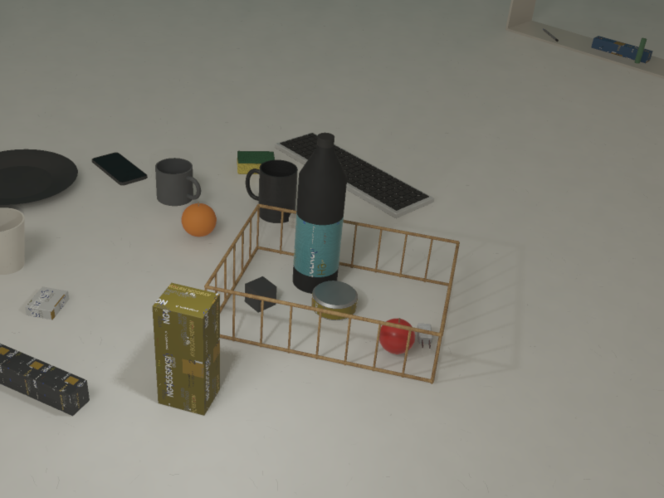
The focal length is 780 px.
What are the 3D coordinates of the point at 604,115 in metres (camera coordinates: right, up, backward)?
(0.830, 0.406, -2.381)

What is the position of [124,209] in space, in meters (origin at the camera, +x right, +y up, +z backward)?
(-0.454, 0.086, -1.708)

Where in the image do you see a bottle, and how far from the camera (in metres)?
[319,217], 1.408 metres

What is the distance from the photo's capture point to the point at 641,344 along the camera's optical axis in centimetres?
144.9

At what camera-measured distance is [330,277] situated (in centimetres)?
149.3

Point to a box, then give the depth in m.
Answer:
(187, 348), 1.146 m

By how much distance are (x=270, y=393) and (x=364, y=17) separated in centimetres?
213.3

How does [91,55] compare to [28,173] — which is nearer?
[28,173]

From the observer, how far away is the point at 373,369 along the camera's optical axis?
4.347 ft

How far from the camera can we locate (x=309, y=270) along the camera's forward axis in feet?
4.836

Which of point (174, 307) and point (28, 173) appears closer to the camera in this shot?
point (174, 307)

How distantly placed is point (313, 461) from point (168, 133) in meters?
1.155

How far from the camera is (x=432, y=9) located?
321.3cm

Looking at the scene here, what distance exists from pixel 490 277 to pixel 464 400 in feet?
1.241

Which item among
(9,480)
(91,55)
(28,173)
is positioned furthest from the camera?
(91,55)

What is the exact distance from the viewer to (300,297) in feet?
4.883

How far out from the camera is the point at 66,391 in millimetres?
1172

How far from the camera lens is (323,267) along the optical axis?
4.822ft

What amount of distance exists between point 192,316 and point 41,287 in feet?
1.484
